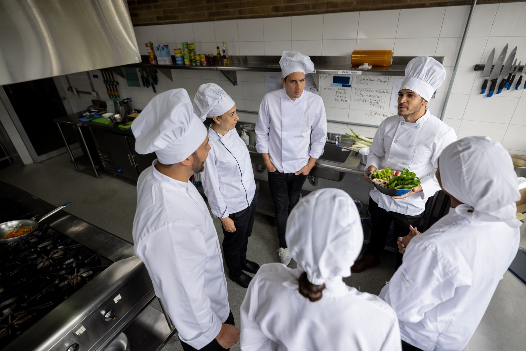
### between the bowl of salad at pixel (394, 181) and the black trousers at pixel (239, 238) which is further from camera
the black trousers

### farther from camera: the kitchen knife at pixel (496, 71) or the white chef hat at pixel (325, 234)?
the kitchen knife

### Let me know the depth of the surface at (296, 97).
2.17 metres

